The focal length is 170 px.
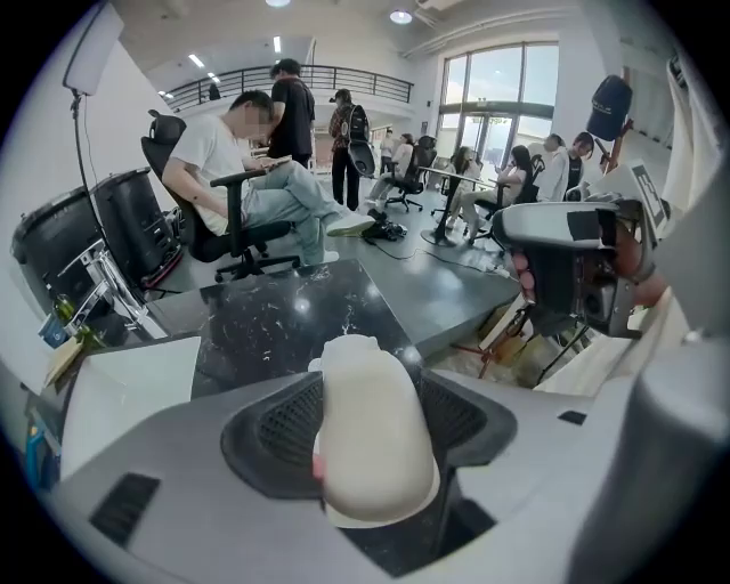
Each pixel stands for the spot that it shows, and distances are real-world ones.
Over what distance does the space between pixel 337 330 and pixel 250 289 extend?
184 mm

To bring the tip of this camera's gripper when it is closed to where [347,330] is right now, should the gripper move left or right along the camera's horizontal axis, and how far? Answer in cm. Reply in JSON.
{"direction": "left", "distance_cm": 3.7}

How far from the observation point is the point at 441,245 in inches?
70.85

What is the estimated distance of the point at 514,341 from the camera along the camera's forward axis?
0.906m

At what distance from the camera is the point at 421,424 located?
73mm

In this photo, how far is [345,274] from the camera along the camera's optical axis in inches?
12.82

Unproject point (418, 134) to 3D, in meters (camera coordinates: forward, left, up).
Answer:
(4.274, -1.570, 4.878)

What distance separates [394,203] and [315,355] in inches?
123.40

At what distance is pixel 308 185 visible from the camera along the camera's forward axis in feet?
2.710

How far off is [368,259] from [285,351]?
1.279 meters

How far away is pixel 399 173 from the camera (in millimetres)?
2360

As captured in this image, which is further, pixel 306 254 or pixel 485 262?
pixel 485 262

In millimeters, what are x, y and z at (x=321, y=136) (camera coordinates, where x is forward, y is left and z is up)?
(4036, 1405, 4491)

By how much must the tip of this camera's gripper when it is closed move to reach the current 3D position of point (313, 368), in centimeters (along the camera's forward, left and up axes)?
(6.8, 7.0, -3.8)

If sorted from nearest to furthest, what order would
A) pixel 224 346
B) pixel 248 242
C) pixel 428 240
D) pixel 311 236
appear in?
pixel 224 346 < pixel 248 242 < pixel 311 236 < pixel 428 240

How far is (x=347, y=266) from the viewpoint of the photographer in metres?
0.347

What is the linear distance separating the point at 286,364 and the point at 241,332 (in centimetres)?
9.1

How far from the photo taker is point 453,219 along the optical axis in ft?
6.939

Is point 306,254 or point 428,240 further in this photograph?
point 428,240

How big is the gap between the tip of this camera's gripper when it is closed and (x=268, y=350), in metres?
0.160

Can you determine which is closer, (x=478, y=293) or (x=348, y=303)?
(x=348, y=303)

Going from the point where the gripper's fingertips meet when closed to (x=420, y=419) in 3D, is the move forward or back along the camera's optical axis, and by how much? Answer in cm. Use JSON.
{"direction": "back", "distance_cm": 3.4}

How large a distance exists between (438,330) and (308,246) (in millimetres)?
993

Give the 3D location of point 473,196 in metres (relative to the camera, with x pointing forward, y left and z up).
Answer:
(1.768, -1.286, 1.109)

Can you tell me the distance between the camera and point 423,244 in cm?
176.5

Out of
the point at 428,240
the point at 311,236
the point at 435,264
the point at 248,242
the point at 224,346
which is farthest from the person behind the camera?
the point at 428,240

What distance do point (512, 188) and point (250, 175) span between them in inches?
99.60
